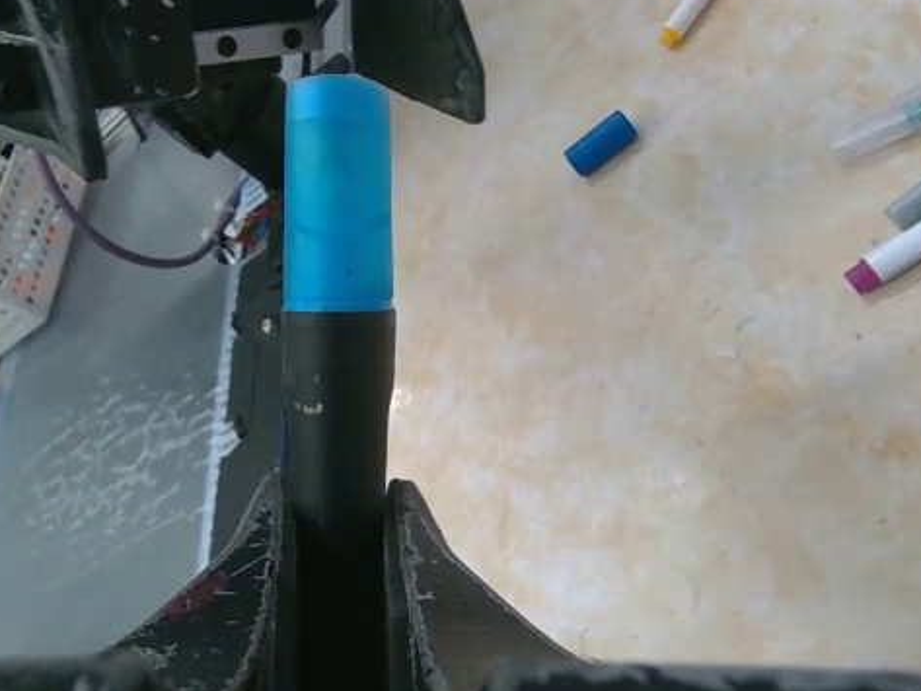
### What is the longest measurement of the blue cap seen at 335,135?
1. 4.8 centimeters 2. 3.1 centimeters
2.

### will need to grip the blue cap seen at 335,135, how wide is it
1.4 centimeters

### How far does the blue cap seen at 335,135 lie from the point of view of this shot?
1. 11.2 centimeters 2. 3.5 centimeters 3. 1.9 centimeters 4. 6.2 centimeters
1.

